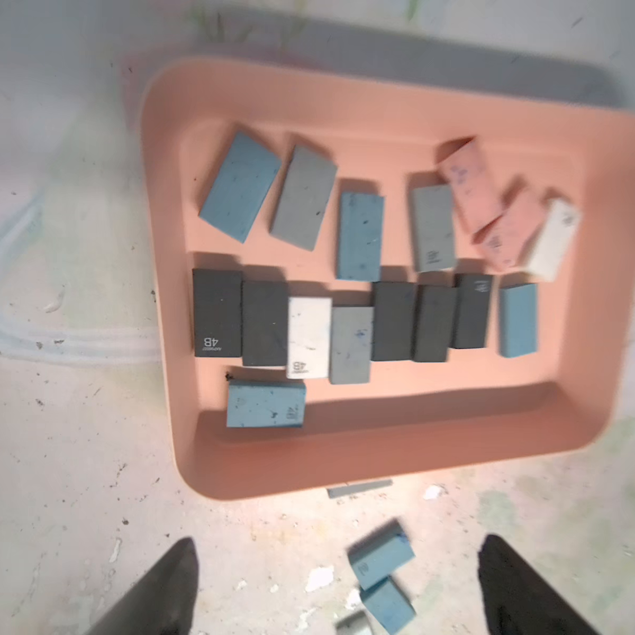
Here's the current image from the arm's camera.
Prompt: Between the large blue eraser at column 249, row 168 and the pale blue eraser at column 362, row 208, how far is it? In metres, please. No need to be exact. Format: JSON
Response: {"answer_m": 0.06}

